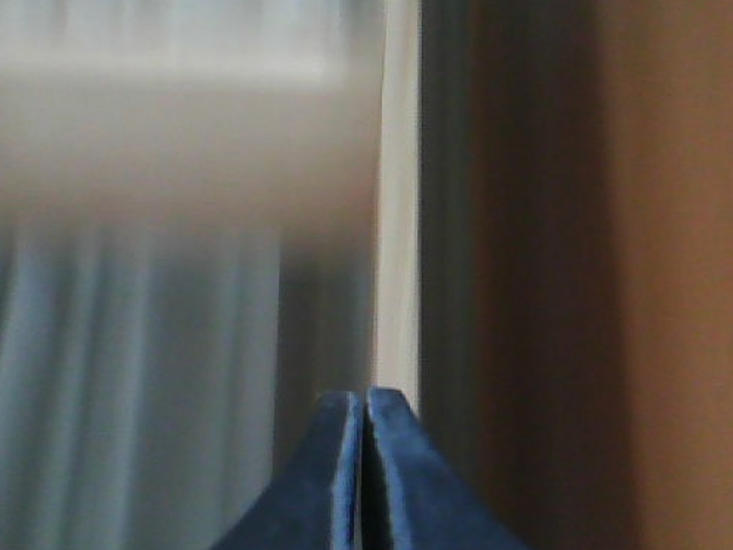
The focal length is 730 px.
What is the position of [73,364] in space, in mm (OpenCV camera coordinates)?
(-285, 87, 710)

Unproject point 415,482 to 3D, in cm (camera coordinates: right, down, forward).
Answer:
(0.6, 2.5, 8.9)

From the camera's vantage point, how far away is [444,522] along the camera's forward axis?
0.081m

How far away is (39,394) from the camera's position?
2.311 feet

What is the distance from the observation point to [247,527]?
80mm

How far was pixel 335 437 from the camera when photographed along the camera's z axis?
10.1cm

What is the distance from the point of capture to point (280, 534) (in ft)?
0.255

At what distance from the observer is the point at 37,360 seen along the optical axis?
0.704 m

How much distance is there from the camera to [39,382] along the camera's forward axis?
2.310 ft

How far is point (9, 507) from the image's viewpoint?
2.182 feet

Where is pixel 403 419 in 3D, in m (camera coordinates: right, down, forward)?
(0.005, 0.021, 0.107)

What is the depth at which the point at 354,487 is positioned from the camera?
94 millimetres
